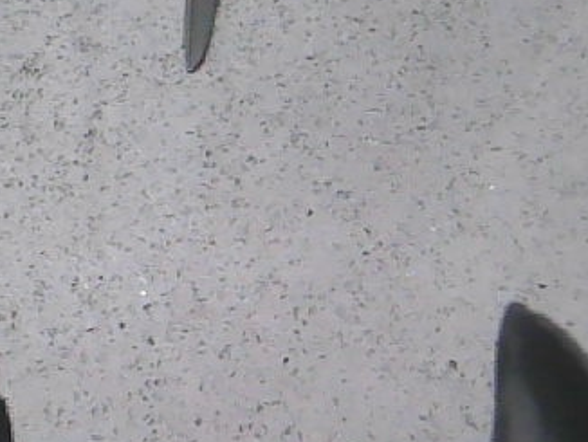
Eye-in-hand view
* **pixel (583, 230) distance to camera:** 32.1 cm
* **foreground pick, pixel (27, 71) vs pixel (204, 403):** Pixel (204, 403)
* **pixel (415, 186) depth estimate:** 31.8 cm
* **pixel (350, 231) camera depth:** 30.4 cm
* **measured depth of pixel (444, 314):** 29.6 cm
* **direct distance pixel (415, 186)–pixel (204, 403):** 10.9 cm
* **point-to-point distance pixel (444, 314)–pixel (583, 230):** 6.4 cm
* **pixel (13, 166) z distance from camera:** 29.3 cm
